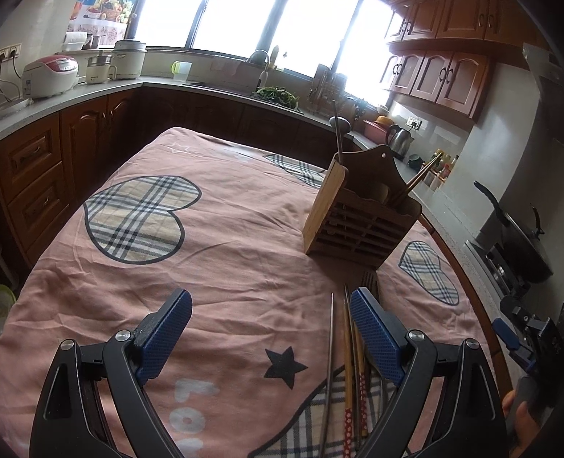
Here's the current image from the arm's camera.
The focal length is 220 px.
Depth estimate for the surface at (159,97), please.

About 106.1 centimetres.

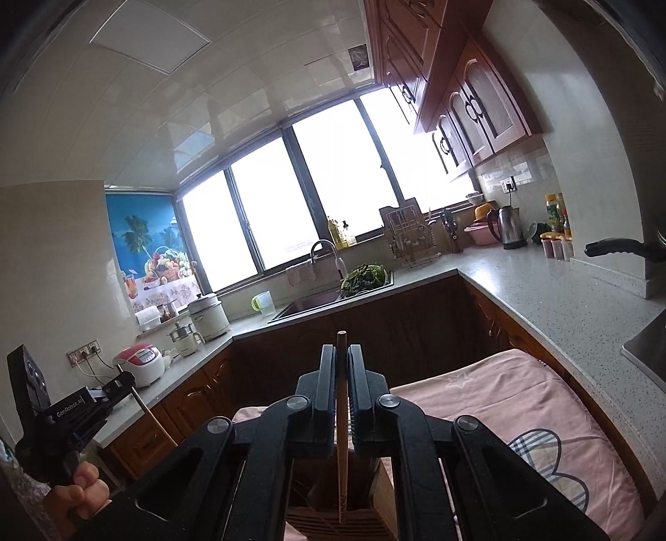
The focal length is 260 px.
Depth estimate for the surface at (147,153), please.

About 131.9 centimetres.

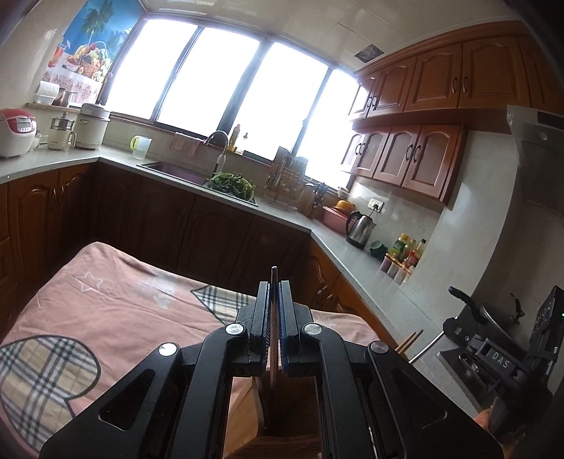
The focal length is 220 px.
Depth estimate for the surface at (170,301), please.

About 38.3 centimetres.

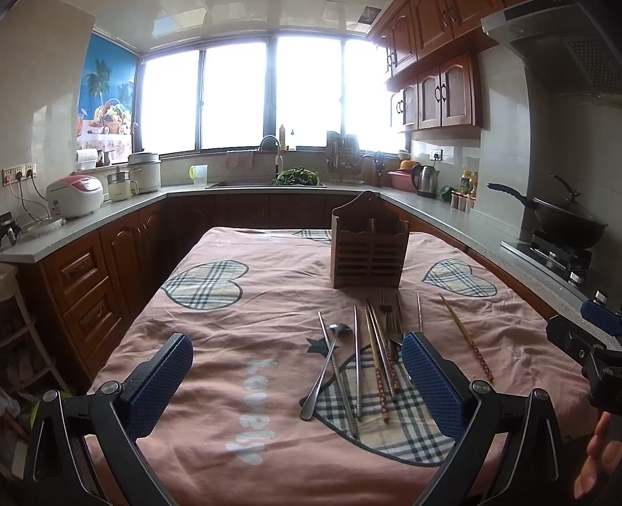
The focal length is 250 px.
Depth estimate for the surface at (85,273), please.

About 73.1 centimetres.

